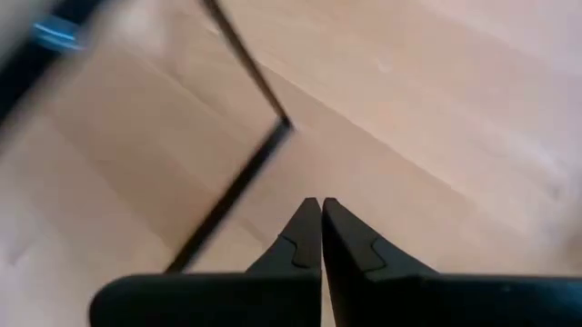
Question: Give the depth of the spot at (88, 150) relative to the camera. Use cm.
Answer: Around 23.5 centimeters.

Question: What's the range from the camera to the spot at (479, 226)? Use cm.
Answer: 16.8 centimeters or so.

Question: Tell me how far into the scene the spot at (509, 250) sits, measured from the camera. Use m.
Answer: Estimated at 0.162 meters.

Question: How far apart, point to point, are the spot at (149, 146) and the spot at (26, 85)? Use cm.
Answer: It comes to 15.3 centimeters.

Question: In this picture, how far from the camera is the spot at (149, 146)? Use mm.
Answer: I'd say 224 millimeters.

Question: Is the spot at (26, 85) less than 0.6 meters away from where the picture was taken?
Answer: Yes.

